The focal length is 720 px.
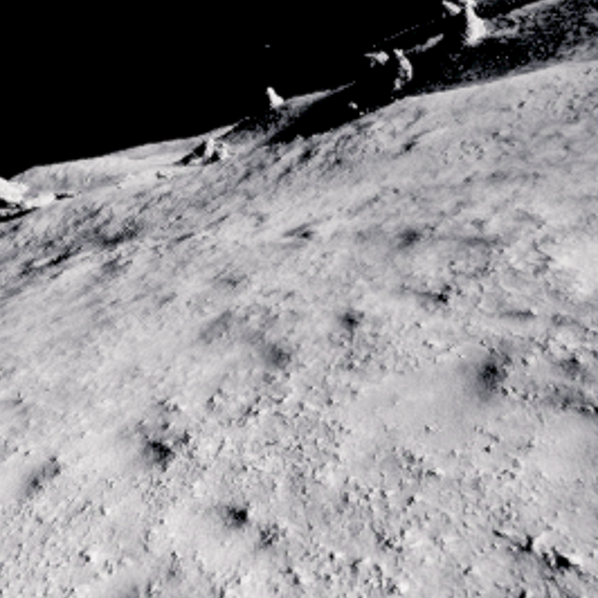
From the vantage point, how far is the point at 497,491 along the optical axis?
502cm

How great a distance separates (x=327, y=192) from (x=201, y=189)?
8018 millimetres

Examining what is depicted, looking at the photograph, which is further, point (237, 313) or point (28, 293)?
point (28, 293)

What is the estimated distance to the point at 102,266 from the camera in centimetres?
1747

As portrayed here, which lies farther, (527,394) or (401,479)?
(527,394)

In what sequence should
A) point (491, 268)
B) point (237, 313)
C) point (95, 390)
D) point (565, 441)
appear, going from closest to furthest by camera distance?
point (565, 441), point (95, 390), point (491, 268), point (237, 313)

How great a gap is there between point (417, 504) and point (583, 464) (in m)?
1.23

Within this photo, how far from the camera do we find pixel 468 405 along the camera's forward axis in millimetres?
6194

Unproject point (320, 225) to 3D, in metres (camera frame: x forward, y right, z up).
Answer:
(15.43, 0.44, 1.45)

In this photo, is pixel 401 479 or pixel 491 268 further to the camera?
pixel 491 268

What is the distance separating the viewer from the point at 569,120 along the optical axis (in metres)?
18.3

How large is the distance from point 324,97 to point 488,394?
79.6 meters

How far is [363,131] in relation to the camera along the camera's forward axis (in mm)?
26698

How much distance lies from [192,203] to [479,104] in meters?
9.98

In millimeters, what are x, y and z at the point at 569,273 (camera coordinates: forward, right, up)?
(8754, 3237, 265)

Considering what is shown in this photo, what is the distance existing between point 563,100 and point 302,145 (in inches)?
407

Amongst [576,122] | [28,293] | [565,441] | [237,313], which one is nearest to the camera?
[565,441]

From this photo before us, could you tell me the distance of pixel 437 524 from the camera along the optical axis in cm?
483

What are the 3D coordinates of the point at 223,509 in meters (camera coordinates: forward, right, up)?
(5.43, -0.59, -1.65)

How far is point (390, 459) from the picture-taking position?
5.70 metres

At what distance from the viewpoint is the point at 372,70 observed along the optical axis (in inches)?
2430

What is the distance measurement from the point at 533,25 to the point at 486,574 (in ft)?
192

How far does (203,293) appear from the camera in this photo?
11.7m
